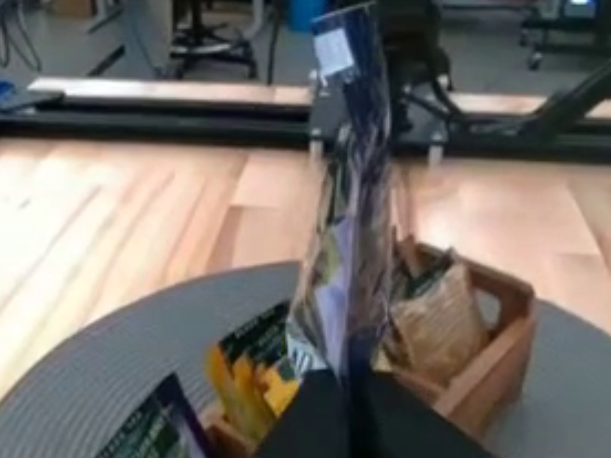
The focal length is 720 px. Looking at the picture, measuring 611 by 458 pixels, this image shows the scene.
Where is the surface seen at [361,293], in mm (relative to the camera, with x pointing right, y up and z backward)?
(9, -10, -111)

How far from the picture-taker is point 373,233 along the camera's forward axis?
0.376ft

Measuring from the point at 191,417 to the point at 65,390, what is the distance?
12.8 cm

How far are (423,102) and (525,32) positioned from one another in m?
3.442

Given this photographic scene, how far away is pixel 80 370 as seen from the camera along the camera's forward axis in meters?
0.387

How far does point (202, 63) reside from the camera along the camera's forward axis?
350.0cm

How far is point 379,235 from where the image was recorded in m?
0.115

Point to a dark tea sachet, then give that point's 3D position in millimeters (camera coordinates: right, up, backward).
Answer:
[339, 213], at (5, 2, -115)

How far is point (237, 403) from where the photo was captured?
0.920 feet

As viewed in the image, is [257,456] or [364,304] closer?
[257,456]

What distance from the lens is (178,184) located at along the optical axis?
1.978ft

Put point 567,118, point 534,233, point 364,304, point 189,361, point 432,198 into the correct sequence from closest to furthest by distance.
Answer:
point 364,304
point 189,361
point 534,233
point 432,198
point 567,118

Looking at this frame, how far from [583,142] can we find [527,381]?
33.7 centimetres

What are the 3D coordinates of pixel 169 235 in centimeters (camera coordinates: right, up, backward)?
(-10.1, -0.6, -53.0)

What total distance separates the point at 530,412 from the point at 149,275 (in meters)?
0.256

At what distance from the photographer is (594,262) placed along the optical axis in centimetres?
50.6

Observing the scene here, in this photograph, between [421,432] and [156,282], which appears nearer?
[421,432]

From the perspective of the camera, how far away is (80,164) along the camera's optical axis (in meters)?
0.636
